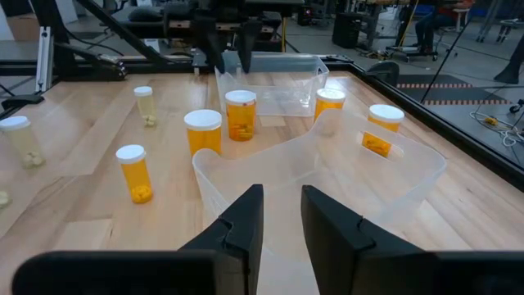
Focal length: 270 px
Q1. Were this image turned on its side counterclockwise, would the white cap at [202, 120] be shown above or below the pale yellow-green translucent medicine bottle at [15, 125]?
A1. above

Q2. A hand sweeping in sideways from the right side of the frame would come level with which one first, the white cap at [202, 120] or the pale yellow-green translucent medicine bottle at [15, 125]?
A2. the white cap

